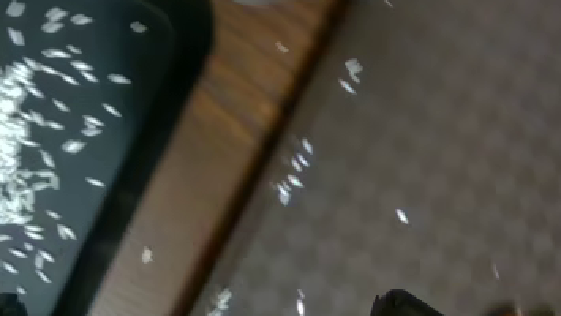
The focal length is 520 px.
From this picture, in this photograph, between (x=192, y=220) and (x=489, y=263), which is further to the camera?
(x=489, y=263)

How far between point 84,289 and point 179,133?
0.078 m

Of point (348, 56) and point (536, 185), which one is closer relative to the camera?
point (348, 56)

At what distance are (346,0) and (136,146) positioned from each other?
121 mm

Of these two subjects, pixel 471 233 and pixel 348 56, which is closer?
pixel 348 56

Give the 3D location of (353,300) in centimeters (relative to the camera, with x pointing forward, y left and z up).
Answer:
(26.2, -3.4, -6.9)

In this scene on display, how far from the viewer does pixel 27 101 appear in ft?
0.659

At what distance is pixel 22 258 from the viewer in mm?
207

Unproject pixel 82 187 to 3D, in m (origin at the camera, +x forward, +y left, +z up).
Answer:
(0.213, 0.085, -0.013)

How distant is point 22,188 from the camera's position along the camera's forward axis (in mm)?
204

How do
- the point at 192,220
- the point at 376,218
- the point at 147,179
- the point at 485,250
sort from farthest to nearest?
1. the point at 485,250
2. the point at 376,218
3. the point at 192,220
4. the point at 147,179

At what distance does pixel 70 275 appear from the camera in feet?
0.702

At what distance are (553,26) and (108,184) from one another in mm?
238

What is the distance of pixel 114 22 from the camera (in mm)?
210

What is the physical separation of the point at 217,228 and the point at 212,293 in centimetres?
3.0

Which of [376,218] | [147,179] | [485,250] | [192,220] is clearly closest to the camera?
[147,179]

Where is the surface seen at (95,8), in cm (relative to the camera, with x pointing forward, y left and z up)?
(20.7, 7.8, 6.3)

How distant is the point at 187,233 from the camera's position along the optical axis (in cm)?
23.4

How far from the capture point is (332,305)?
25.8 cm

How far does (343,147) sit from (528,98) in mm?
105

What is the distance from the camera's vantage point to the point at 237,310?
24.2cm

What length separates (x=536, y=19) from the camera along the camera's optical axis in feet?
0.925

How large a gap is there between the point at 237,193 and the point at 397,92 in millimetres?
92
